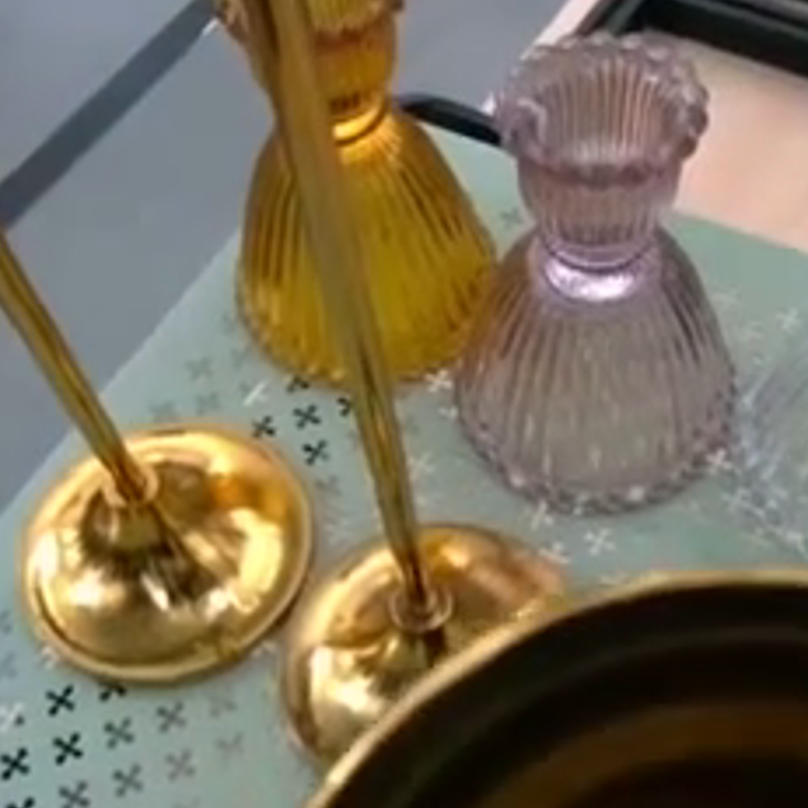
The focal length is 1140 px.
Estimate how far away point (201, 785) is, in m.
0.235
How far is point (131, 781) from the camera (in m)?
0.236
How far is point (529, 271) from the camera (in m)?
0.235
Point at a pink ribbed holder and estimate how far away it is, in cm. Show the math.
Pixel: (596, 316)
Opposite edges: (594, 40), (594, 512)
Apparent size = 512 - 40 = 472 px
Actual size ~ 10.1 cm
Depth = focal length * actual size / apparent size = 1140 * 10.1 / 472 = 24.4 cm
